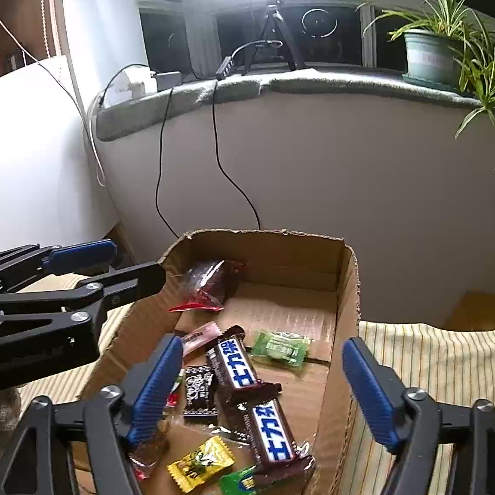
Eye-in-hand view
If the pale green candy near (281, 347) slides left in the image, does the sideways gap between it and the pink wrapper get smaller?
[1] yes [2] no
1
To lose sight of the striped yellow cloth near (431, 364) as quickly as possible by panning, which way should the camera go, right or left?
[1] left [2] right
1
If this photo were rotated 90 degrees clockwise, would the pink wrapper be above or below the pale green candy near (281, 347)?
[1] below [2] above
2
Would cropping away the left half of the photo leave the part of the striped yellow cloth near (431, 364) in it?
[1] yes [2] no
1
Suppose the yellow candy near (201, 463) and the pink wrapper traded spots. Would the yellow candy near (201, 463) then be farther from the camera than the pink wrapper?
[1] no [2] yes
2
